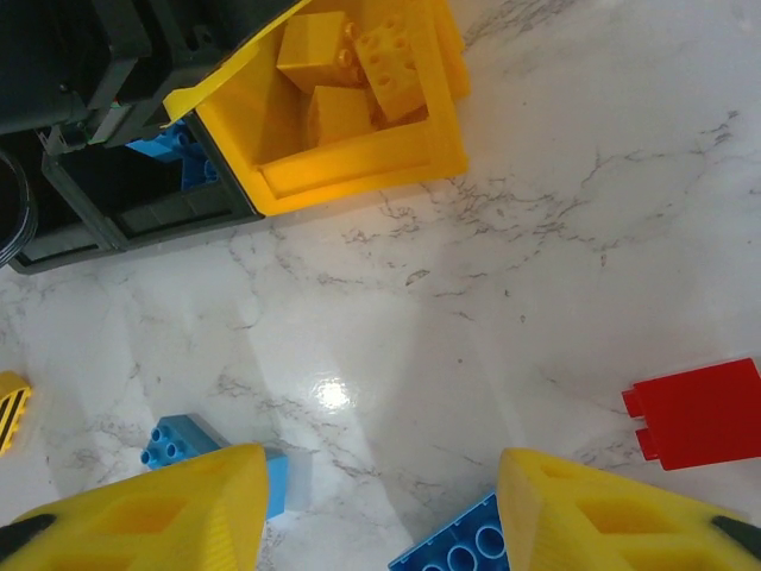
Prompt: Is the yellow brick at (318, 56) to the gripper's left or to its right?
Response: left

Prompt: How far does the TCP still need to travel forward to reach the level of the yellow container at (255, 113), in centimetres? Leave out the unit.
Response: 20.3

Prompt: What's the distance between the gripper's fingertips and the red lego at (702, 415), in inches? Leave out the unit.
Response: 5.3

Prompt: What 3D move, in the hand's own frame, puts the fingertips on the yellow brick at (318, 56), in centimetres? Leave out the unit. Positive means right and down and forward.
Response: -3.8, -8.2, 22.0

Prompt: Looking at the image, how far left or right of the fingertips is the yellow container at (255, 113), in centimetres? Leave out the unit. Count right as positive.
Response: -7.2

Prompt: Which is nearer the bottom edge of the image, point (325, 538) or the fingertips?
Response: point (325, 538)

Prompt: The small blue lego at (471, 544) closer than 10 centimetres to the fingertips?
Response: no

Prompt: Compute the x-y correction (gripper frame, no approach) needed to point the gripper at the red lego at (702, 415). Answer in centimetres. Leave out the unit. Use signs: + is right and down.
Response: 11.2, 3.7

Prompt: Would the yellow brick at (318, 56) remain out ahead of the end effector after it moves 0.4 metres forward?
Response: no

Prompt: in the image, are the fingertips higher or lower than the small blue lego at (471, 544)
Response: higher

